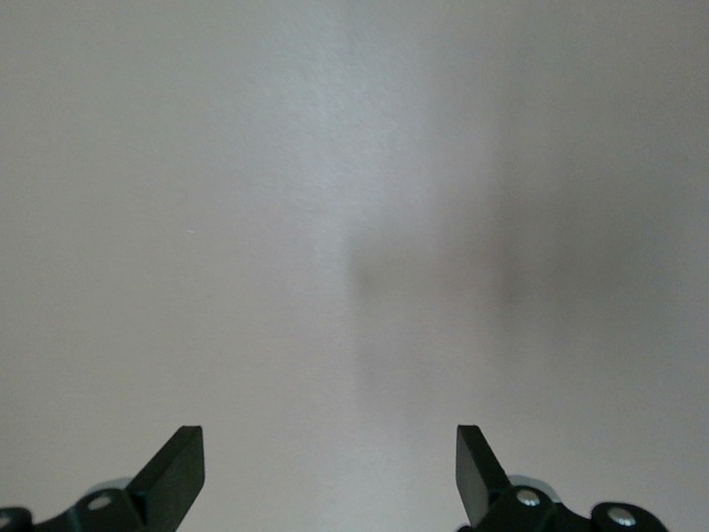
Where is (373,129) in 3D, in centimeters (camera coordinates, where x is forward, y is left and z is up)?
(25.9, -1.0, 8.6)

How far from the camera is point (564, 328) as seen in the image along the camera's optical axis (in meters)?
0.27

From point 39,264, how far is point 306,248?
207 millimetres

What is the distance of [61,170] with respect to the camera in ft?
0.98

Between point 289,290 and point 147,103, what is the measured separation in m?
0.15

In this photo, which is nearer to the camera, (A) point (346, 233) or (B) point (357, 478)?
(A) point (346, 233)

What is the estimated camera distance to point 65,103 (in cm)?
28.7

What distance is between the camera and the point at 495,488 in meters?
0.11

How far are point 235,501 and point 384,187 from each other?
267 millimetres

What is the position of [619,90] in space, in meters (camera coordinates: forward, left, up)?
(0.234, -0.144, 0.099)

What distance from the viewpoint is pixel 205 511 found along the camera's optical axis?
34.1 centimetres

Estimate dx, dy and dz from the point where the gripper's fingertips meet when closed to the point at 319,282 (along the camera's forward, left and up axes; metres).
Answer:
(0.121, 0.015, 0.055)

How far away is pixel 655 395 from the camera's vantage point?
26.6 centimetres

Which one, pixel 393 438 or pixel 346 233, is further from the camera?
pixel 393 438

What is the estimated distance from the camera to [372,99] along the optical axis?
256 mm

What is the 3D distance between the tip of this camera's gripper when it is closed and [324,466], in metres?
0.17

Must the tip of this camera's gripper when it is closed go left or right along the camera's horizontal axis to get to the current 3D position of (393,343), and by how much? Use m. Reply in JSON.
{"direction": "right", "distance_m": 0.034}

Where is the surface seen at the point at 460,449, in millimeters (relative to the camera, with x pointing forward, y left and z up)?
(143, -34, -60)

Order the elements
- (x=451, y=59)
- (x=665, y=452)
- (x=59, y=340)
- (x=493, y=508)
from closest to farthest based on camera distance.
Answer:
(x=493, y=508)
(x=451, y=59)
(x=665, y=452)
(x=59, y=340)

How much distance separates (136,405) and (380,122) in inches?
10.89

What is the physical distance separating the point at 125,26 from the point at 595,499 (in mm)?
436

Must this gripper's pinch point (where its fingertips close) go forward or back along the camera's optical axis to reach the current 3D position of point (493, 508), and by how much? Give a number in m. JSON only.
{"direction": "back", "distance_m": 0.063}

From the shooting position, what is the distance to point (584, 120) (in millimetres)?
240

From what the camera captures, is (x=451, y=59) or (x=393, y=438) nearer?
(x=451, y=59)

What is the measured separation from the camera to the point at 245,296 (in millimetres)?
296

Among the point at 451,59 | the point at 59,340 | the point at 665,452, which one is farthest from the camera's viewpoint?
the point at 59,340

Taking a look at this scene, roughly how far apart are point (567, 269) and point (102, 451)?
375 millimetres
